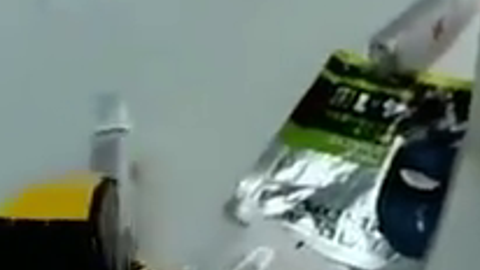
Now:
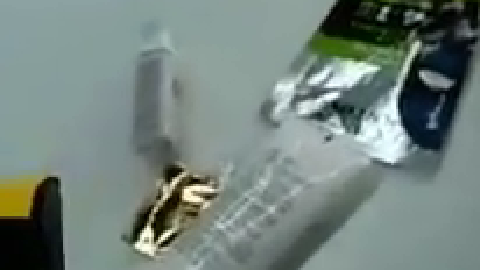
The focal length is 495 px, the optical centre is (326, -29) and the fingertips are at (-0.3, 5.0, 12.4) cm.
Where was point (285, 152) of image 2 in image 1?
[251, 259]
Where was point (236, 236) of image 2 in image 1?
out of view
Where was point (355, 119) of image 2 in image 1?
[330, 222]
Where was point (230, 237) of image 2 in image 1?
out of view
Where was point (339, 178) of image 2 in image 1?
out of view
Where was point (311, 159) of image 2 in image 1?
[280, 267]
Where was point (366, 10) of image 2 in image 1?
[343, 98]
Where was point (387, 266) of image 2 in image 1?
out of view
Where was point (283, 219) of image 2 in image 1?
out of view
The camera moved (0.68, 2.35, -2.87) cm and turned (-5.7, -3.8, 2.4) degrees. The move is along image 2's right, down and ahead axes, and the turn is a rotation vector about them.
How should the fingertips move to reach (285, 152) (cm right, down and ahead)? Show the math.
In image 1: (251, 259)
Lens distortion: too large to triangulate
Depth ≈ 26.2 cm
Right of the camera ≈ -2.3 cm
Down from the camera ≈ 10.0 cm
From the fingertips = (right, down, depth) - fingertips = (-2.3, 10.0, 26.2) - (-0.3, 5.0, 12.4) = (-2.0, 5.0, 13.8) cm
Would closing now pinch that exact spot? no
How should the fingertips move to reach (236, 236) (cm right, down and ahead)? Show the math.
In image 1: out of view, so can't triangulate
Depth ≈ 21.8 cm
Right of the camera ≈ -4.5 cm
Down from the camera ≈ 13.1 cm
From the fingertips = (right, down, depth) - fingertips = (-4.5, 13.1, 21.8) - (-0.3, 5.0, 12.4) = (-4.2, 8.1, 9.4) cm
Would closing now pinch that exact spot? no
